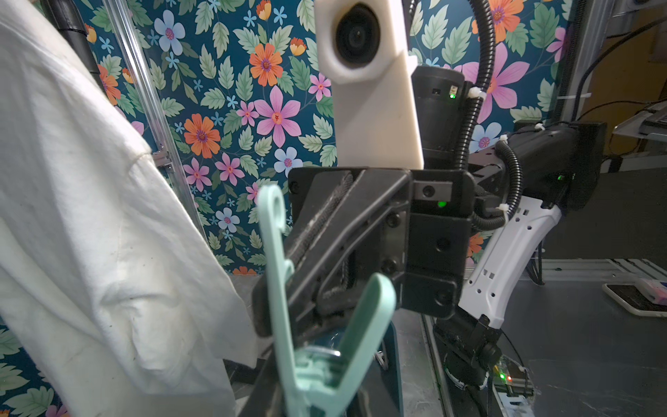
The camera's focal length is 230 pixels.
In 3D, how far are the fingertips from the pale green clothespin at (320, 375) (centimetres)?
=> 3.6 centimetres.
